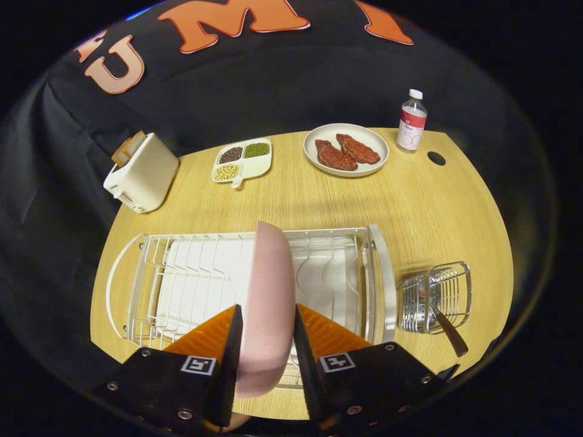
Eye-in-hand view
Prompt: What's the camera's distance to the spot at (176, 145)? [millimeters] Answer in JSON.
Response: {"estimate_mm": 607}

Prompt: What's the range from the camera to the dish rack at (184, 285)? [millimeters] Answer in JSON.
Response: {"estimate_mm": 303}

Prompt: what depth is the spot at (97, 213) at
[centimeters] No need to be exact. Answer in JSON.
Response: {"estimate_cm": 57}

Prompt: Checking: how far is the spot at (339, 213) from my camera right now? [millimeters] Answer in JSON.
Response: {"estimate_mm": 345}

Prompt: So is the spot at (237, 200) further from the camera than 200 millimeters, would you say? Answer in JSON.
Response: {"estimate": true}

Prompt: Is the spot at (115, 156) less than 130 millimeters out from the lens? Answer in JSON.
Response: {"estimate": false}

